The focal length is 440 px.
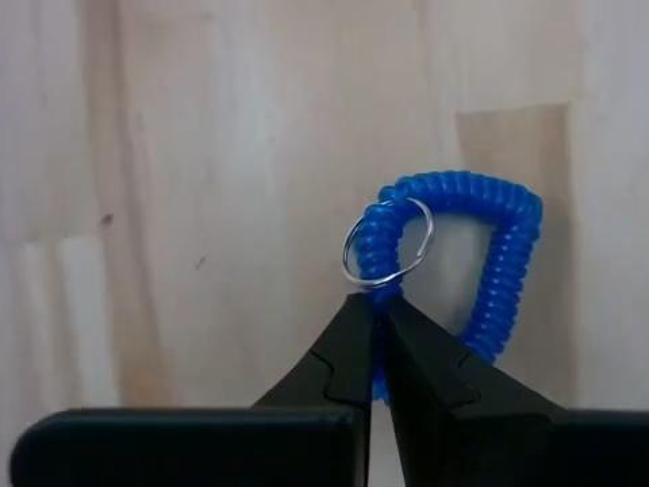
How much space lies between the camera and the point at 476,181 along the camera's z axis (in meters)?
0.102

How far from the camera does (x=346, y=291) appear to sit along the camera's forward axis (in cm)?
11.1

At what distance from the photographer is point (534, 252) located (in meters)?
0.109

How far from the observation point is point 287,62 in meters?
0.108

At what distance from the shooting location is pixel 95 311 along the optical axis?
114 millimetres

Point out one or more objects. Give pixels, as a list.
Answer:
- thin bright metal ring (387, 244)

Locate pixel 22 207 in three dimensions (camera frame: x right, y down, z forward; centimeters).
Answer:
(-7.7, -0.9, 11.2)

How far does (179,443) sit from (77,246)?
0.094 meters

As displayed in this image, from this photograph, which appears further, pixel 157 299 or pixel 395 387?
pixel 157 299

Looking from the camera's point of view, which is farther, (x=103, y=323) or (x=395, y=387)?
(x=103, y=323)

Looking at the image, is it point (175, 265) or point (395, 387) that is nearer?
point (395, 387)

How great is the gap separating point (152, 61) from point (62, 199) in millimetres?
42

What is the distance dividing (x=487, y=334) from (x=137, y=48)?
0.363 ft

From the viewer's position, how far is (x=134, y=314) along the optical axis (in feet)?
0.374

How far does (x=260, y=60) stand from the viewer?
0.108m

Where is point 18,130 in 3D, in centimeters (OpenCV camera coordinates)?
(-7.8, -2.9, 11.1)

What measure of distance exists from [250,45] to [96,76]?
40 millimetres

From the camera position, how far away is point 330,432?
35mm
